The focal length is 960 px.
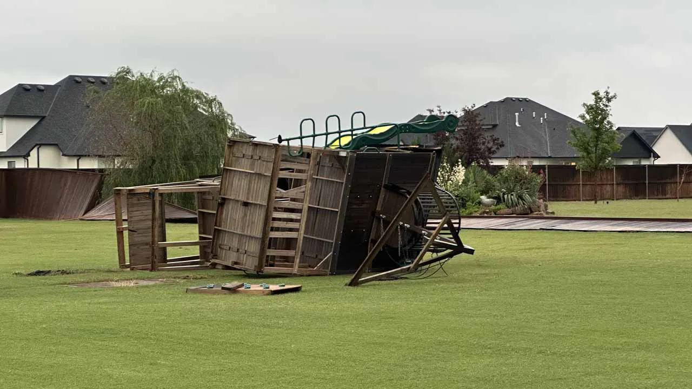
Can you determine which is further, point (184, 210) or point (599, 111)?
point (599, 111)

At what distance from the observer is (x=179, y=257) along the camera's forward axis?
18.1 m

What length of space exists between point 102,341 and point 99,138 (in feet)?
113

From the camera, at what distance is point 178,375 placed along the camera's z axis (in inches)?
290

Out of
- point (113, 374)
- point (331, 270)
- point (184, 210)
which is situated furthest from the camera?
point (184, 210)

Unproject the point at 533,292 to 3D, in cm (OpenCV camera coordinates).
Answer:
(244, 127, 1243)

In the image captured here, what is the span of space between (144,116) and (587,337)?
32324mm

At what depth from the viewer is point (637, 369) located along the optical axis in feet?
24.5

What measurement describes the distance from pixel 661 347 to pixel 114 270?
10.6 m

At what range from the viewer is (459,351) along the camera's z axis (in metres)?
8.31

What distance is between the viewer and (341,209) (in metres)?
15.5

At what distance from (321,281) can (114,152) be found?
90.8 feet

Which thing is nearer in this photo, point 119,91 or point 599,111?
point 119,91

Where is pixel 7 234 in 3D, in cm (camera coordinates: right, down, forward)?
(-988, 118, 2797)

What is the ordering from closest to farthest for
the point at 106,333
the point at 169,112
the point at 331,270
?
the point at 106,333 → the point at 331,270 → the point at 169,112

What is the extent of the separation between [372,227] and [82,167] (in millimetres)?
51048

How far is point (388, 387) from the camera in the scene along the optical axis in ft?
22.8

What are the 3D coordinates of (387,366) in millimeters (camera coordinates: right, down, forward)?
(337, 1385, 7703)

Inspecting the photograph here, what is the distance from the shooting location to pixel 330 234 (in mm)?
15719

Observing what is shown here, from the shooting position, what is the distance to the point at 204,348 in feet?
27.9

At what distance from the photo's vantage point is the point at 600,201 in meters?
48.2

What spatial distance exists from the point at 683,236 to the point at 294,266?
1056 cm
